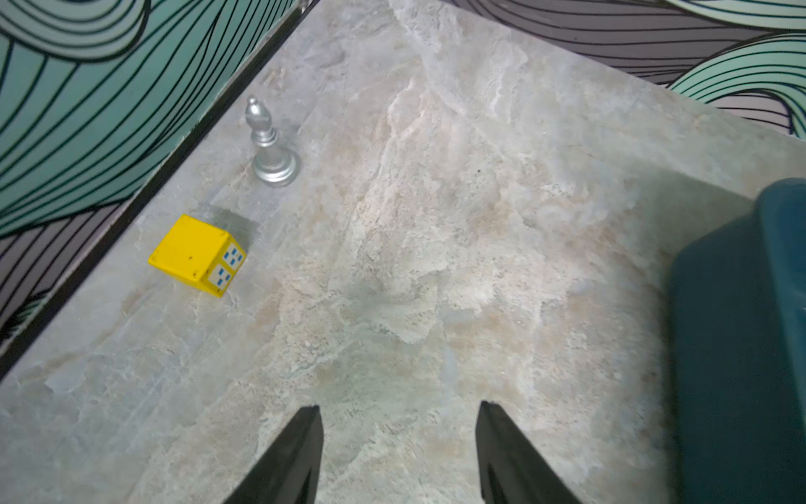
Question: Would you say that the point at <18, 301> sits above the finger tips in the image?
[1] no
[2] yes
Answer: [2]

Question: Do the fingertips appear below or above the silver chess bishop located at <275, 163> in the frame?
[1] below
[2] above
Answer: [1]

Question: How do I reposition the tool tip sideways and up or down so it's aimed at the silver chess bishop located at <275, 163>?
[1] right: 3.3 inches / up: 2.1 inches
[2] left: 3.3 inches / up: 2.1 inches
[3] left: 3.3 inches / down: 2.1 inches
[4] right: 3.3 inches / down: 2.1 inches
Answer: [2]

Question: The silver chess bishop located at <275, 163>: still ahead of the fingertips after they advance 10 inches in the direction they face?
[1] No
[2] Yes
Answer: [1]

